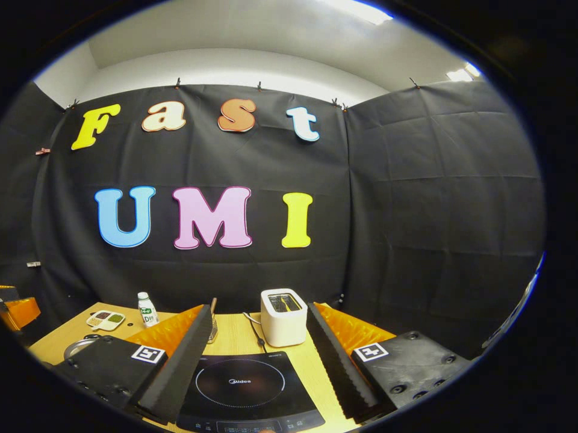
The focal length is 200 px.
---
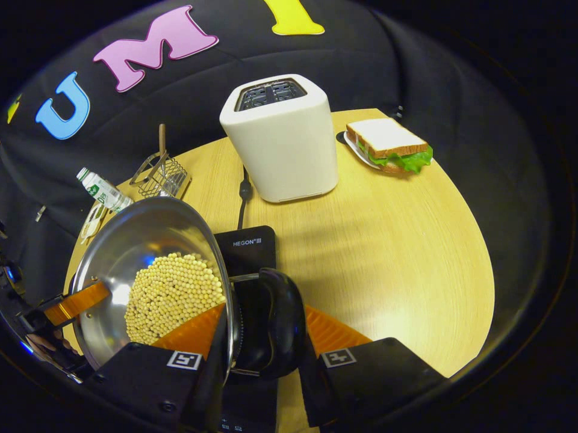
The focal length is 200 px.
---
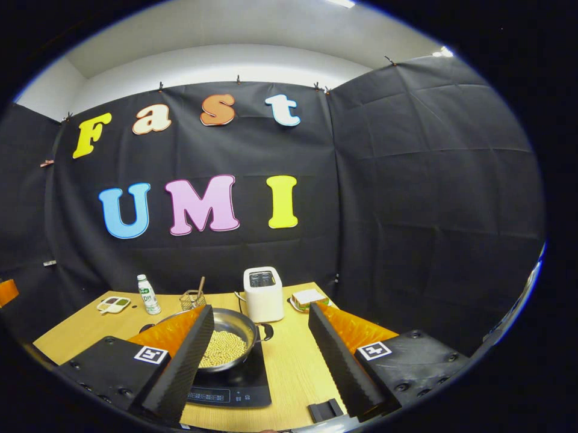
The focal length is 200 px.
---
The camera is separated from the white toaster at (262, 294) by 57.3 centimetres.
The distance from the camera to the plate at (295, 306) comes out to 68.0 centimetres.
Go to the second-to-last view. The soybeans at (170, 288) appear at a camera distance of 18.4 centimetres.
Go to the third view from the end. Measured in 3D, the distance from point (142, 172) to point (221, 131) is 48.5 centimetres.
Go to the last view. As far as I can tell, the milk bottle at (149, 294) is 56.5 centimetres from the camera.
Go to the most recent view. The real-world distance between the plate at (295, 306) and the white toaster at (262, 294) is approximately 19.2 centimetres.
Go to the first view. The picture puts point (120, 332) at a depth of 37.7 centimetres.
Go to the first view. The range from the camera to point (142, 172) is 71.5 centimetres.
